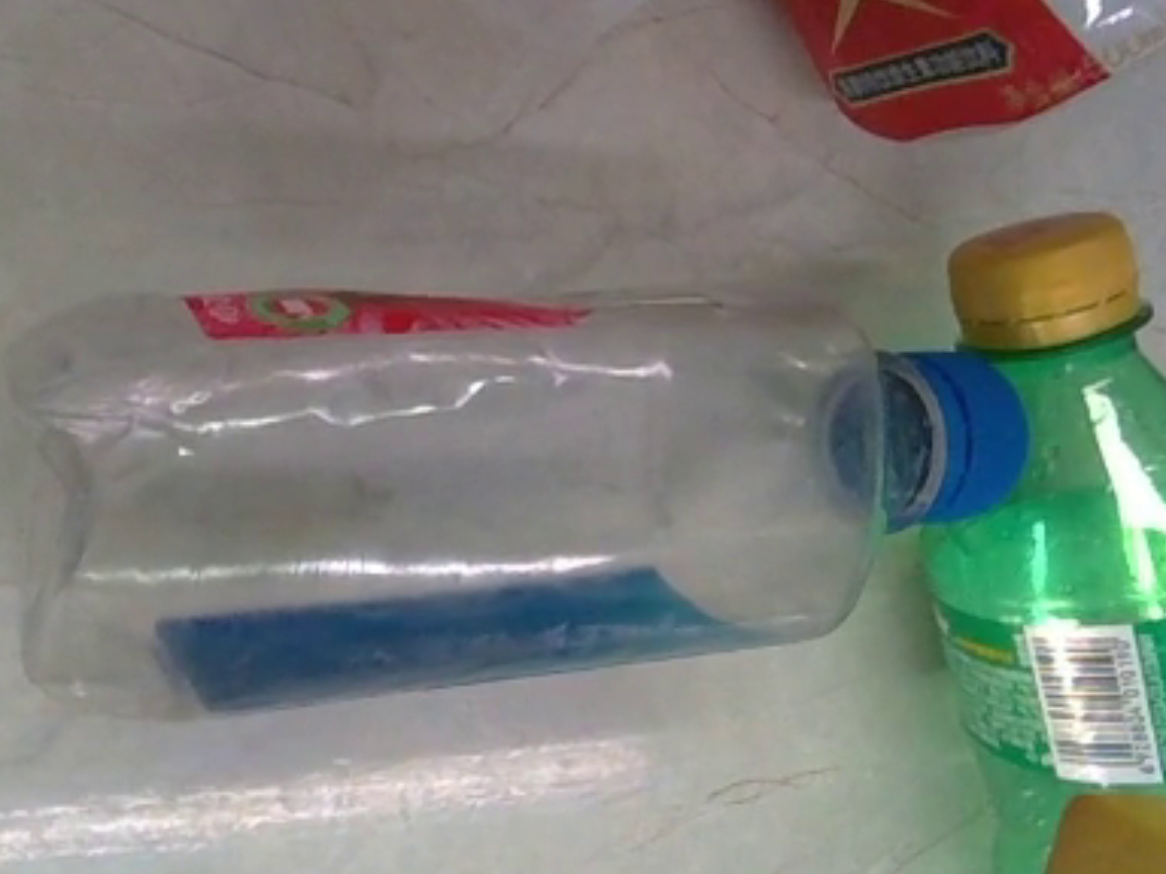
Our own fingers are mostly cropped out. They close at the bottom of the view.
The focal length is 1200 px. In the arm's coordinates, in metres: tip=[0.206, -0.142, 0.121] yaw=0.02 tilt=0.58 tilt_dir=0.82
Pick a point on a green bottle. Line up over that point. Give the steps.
Green bottle: pixel (1106, 593)
Where the gripper would land: (243, 677)
Error right in the image ≈ 0.148 m
Error up in the image ≈ -0.003 m
Image right, in the arm's axes = (cos(yaw), sin(yaw)) = (cos(0.02), sin(0.02)) = (1.000, 0.020)
Image up, in the arm's axes = (-sin(yaw), cos(yaw)) = (-0.020, 1.000)
Move = error right · image right + error up · image up = 0.148 · (1.000, 0.020) + (-0.003) · (-0.020, 1.000) = (0.148, 0.000) m
Goal = tip + move = (0.206, -0.142) + (0.148, 0.000) = (0.354, -0.142) m
Distance to move = √(0.148² + 0.000²) = 0.148 m
Lined up before the move (within 0.02 m)? 0.148 ≥ 0.02, so no
